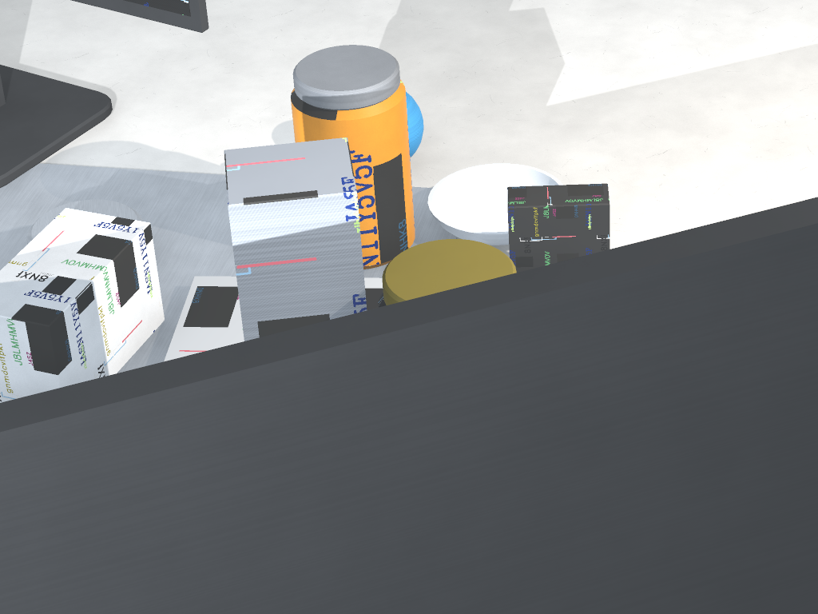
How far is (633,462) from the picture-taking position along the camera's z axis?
38.31 inches

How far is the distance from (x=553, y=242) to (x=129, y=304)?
291 millimetres

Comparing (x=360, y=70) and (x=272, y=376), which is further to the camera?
(x=360, y=70)

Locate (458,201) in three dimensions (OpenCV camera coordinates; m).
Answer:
(0.037, -0.079, 1.583)

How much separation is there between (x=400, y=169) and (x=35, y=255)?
26.5cm

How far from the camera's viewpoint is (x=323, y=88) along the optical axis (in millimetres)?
1452

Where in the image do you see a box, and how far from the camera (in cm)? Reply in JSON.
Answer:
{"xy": [77, 302], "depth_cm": 136.8}

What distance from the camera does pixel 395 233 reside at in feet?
4.973

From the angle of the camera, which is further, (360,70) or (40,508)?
(360,70)

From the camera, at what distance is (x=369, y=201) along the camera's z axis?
58.68 inches

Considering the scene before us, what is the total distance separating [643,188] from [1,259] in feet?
1.591

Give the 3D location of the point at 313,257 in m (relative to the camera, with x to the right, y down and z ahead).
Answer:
(-0.056, -0.029, 1.234)

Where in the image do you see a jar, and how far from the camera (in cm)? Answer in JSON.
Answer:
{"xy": [375, 133], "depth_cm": 146.4}

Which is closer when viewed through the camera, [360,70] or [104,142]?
[360,70]

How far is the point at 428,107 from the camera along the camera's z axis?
5.685 ft

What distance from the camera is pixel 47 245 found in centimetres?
142.4

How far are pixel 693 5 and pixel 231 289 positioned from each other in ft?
1.922

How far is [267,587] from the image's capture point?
0.934 metres

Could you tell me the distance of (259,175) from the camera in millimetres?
1236
